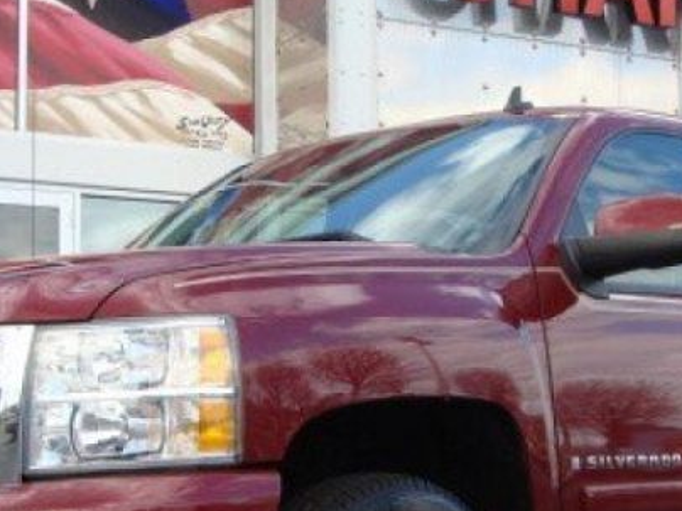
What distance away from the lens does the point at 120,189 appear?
1476cm

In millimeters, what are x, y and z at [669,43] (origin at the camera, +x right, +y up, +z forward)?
(3321, 2145, 16867)

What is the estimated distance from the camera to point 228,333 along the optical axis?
11.8 feet

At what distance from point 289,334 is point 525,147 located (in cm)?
133

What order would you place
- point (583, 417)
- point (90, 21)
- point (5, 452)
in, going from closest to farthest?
point (5, 452), point (583, 417), point (90, 21)

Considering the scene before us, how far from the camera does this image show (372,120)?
48.8 feet

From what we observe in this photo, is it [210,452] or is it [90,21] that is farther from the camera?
[90,21]

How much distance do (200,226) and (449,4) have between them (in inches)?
418

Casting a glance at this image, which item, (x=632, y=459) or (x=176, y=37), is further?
(x=176, y=37)

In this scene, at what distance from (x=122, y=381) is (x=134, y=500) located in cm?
27

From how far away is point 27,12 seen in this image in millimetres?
15065

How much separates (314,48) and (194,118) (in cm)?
137

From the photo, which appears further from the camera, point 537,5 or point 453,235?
point 537,5

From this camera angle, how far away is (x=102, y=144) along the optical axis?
14750mm

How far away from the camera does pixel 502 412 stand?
164 inches

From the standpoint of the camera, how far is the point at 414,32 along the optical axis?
599 inches

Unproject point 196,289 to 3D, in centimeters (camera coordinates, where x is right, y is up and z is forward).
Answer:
(-32, -7, 364)

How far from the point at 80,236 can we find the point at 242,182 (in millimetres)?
9274

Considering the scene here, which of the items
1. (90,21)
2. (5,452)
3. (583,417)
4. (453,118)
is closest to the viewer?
(5,452)

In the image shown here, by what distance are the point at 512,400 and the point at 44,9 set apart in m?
11.7

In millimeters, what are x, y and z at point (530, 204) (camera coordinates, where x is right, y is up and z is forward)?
(518, 137, 4525)

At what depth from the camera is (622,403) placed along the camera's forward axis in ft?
14.6

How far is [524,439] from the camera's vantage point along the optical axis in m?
4.18
